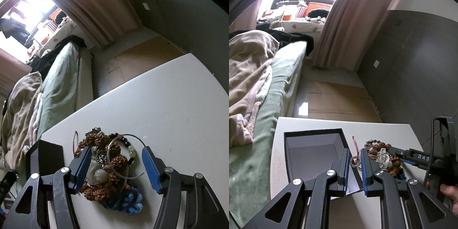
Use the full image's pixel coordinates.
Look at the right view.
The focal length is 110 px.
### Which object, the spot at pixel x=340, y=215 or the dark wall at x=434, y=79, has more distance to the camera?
The dark wall at x=434, y=79 is further.

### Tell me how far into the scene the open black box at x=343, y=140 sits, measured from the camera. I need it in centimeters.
That's 18.7 cm.

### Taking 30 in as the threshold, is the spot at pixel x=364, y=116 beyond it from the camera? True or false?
True.

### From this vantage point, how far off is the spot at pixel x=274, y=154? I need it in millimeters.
About 176 mm from the camera.

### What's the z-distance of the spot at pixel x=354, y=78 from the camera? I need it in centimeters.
About 151.7 cm from the camera.

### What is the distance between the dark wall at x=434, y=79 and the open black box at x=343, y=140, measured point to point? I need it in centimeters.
The distance is about 75.2 cm.

